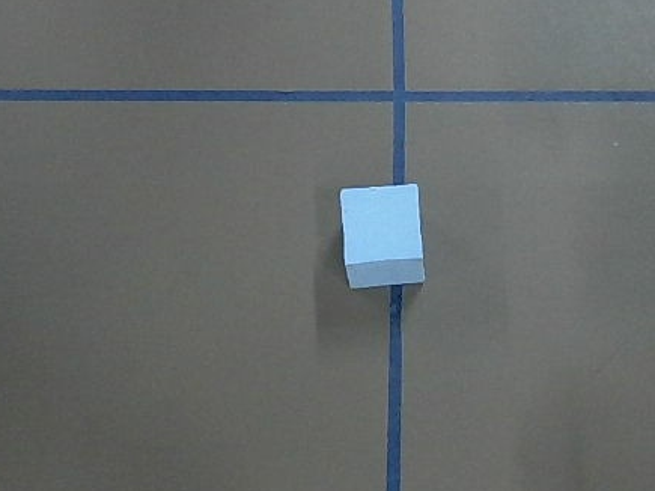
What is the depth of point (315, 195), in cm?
86.3
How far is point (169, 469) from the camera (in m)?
0.789
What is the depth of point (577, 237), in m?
0.857
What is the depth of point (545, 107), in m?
0.897
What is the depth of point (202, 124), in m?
0.890
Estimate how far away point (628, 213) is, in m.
0.865
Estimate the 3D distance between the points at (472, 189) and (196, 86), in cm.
25.3
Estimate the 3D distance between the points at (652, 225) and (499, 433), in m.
0.214
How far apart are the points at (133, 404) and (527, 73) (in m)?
0.422
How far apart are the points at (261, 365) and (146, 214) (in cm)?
16.0
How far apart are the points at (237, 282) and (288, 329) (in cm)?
5.8
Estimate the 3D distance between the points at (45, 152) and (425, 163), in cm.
31.8
